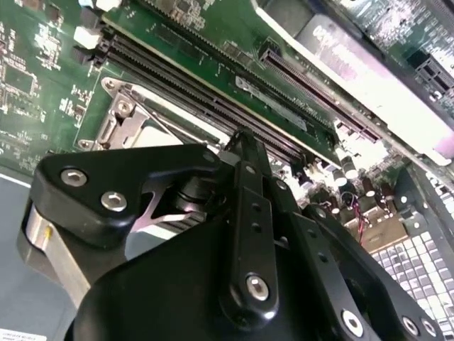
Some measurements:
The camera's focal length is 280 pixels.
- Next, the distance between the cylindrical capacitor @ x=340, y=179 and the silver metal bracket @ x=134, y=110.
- 14.3 centimeters
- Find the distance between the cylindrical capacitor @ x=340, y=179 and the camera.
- 19.5 centimeters
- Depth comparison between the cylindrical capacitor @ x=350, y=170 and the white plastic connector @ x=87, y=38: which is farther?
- the cylindrical capacitor
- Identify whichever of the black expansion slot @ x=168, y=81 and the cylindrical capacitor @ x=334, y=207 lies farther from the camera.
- the cylindrical capacitor
